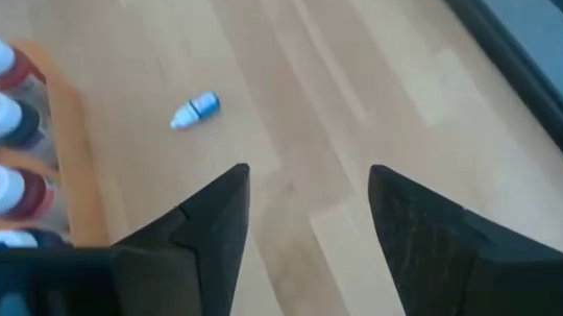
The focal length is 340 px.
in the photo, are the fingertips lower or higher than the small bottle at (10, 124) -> Lower.
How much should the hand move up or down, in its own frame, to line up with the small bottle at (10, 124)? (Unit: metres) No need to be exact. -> Down 0.02 m.
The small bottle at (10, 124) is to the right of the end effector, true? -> No.
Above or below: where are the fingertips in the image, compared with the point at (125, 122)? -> Below.
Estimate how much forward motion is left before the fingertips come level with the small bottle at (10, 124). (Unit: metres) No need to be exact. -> 0.11 m.
